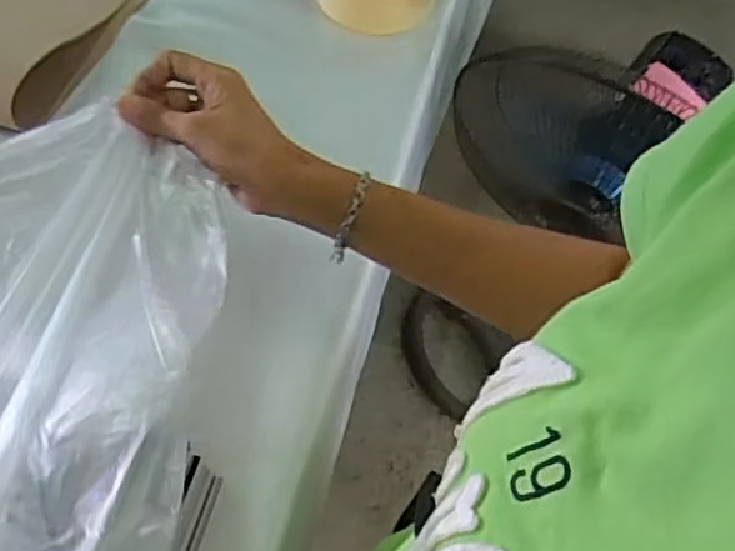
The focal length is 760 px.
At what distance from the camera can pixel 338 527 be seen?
1.400 m

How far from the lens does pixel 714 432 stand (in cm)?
21.8

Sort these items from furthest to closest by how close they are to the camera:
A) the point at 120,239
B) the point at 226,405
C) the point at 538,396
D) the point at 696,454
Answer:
the point at 226,405 > the point at 120,239 > the point at 538,396 > the point at 696,454

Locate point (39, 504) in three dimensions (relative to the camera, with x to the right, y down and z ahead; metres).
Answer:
(-0.140, 0.097, 0.335)

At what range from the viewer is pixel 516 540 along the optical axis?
268mm

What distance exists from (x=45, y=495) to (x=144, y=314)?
0.093 metres

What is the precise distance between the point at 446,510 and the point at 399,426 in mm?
1239

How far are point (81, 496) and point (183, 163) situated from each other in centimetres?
19.5

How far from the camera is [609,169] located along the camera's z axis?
2.874 feet

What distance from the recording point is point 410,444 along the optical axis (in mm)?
1506

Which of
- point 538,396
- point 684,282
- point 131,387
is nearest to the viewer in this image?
point 684,282

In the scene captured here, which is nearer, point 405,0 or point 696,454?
point 696,454

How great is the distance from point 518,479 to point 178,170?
268mm

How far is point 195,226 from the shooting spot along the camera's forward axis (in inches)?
17.25

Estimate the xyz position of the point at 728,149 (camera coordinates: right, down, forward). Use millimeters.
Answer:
(123, -43, 260)

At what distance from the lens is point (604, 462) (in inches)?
9.84

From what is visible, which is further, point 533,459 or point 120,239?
point 120,239

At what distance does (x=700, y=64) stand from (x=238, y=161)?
70.1cm

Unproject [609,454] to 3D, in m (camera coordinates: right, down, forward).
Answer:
(0.076, 0.056, 0.249)

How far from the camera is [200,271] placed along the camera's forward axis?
1.409 ft

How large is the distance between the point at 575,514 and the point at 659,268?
86mm

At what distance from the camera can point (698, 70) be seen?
0.920m

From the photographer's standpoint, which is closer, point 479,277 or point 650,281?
point 650,281
